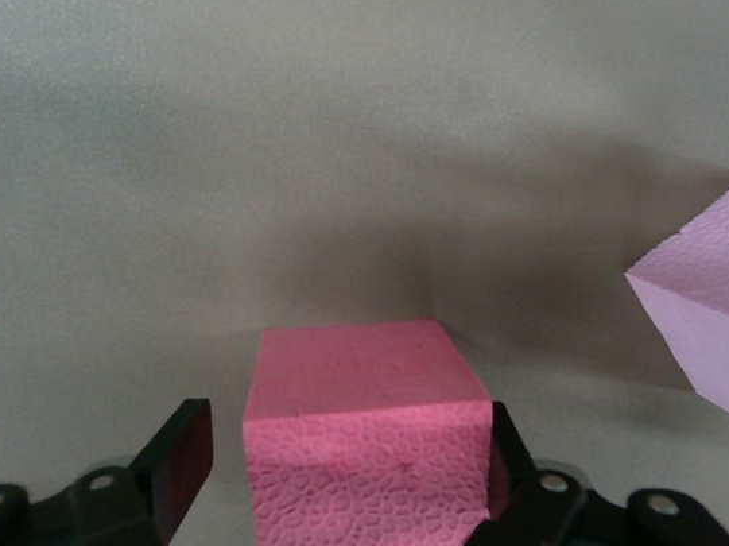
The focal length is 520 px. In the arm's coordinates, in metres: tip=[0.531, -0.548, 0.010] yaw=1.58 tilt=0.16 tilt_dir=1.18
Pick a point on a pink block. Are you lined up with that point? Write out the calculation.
Pink block: pixel (367, 418)
Going straight down, the gripper lands at: (343, 436)
Offset right in the picture ≈ 0.003 m
Offset up in the picture ≈ 0.027 m
Picture right, in the arm's axes = (cos(yaw), sin(yaw)) = (cos(1.58), sin(1.58)) = (-0.009, 1.000)
Picture up, in the arm's axes = (-sin(yaw), cos(yaw)) = (-1.000, -0.009)
Move = offset right × picture right + offset up × picture up = 0.003 × (-0.009, 1.000) + 0.027 × (-1.000, -0.009) = (-0.027, 0.003) m
Target = tip + move = (0.531, -0.548) + (-0.027, 0.003) = (0.504, -0.545) m
Distance to move = √((-0.027)² + 0.003²) = 0.027 m
Lined up (within 0.02 m)? 0.027 ≥ 0.02, so no
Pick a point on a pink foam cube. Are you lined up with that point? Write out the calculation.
Pink foam cube: pixel (720, 286)
Going straight down, the gripper lands at: (343, 436)
Offset right in the picture ≈ 0.113 m
Offset up in the picture ≈ 0.047 m
Picture right, in the arm's axes = (cos(yaw), sin(yaw)) = (cos(1.58), sin(1.58)) = (-0.009, 1.000)
Picture up, in the arm's axes = (-sin(yaw), cos(yaw)) = (-1.000, -0.009)
Move = offset right × picture right + offset up × picture up = 0.113 × (-0.009, 1.000) + 0.047 × (-1.000, -0.009) = (-0.048, 0.113) m
Target = tip + move = (0.531, -0.548) + (-0.048, 0.113) = (0.483, -0.435) m
Distance to move = √((-0.048)² + 0.113²) = 0.123 m
Lined up (within 0.02 m)? 0.123 ≥ 0.02, so no
